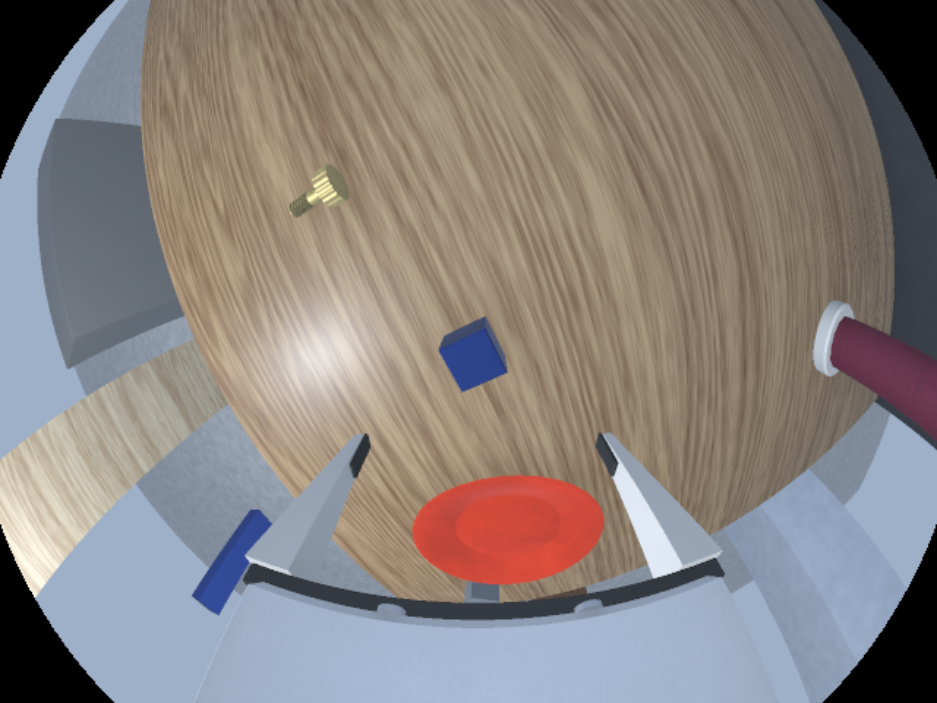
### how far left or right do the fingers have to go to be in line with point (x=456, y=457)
left 1.8cm

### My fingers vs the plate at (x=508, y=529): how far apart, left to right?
right 3.3cm

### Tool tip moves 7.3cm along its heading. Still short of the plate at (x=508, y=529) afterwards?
yes

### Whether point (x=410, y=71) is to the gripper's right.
no

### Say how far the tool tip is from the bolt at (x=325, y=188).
16.9cm

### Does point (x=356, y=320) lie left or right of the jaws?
left

